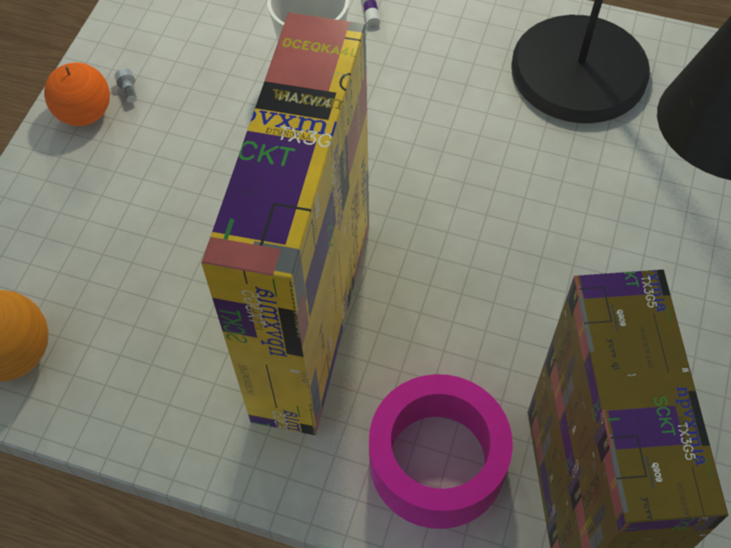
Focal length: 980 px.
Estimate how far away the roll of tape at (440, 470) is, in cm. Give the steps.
Physical size ~ 11.7 cm
Edge pixels: (440, 374), (440, 528)
Size in pixels = 528 - 374 = 154 px
Depth = focal length * physical size / size in pixels = 980 * 11.7 / 154 = 74.5 cm
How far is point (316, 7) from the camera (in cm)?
95.6
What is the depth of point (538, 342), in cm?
83.9
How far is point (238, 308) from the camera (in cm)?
62.6
